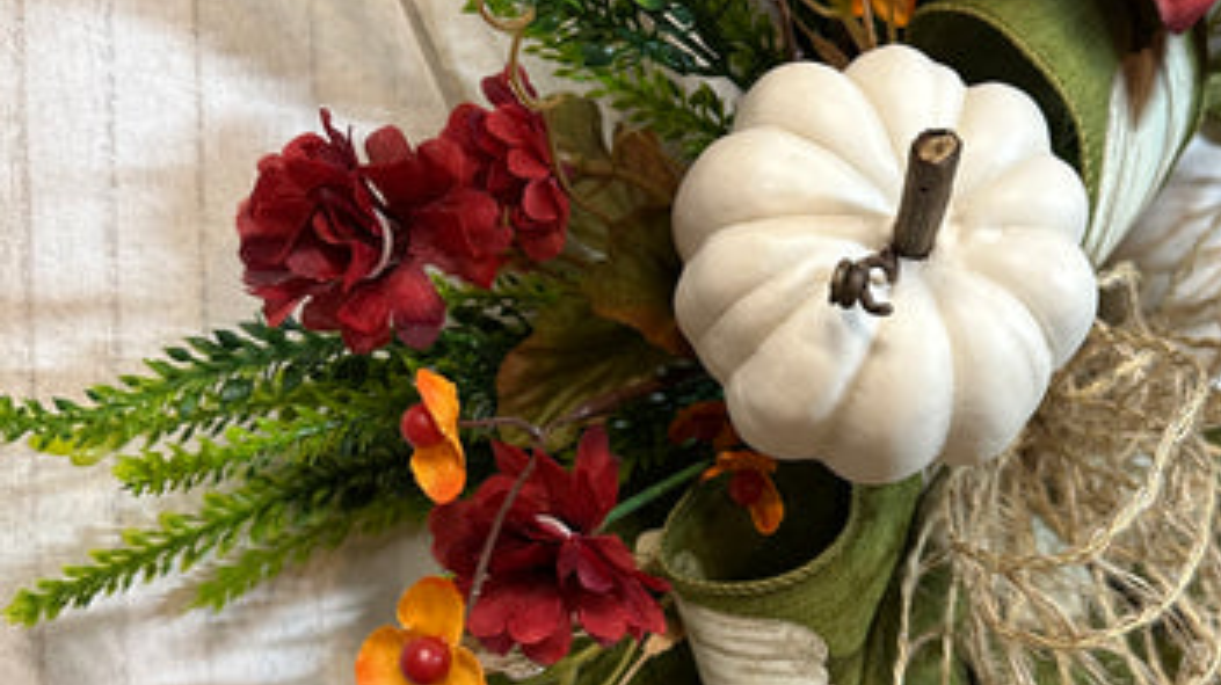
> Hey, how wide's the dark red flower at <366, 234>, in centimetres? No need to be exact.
5
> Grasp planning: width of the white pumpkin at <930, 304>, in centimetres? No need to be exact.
9
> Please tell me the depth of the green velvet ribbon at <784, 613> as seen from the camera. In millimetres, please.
508
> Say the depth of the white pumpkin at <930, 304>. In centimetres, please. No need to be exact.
47
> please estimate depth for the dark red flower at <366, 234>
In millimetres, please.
459
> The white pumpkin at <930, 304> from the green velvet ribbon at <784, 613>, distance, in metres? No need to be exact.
0.09
